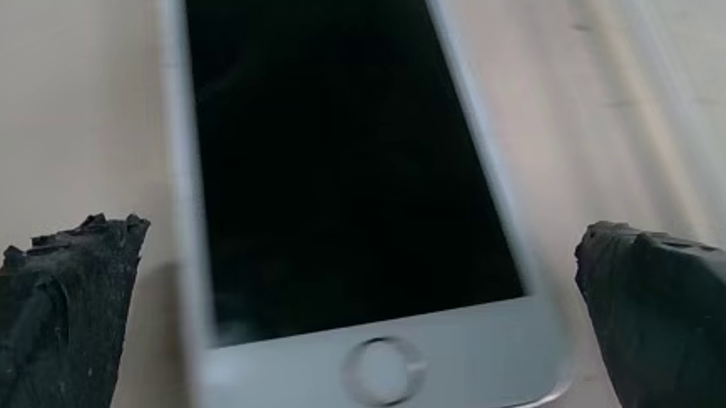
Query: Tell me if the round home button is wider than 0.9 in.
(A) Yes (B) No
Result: B
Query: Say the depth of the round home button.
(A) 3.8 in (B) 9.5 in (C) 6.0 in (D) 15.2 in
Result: A
